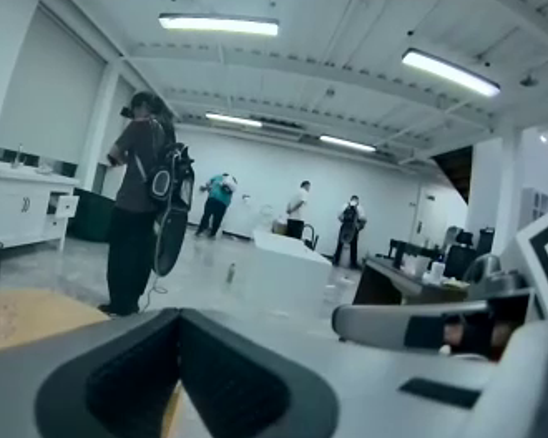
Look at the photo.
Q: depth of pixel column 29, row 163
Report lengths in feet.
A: approximately 5.7 feet
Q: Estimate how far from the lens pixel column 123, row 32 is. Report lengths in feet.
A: approximately 7.6 feet
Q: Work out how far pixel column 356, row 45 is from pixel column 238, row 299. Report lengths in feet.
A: approximately 9.8 feet
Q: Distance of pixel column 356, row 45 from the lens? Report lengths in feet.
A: approximately 8.3 feet
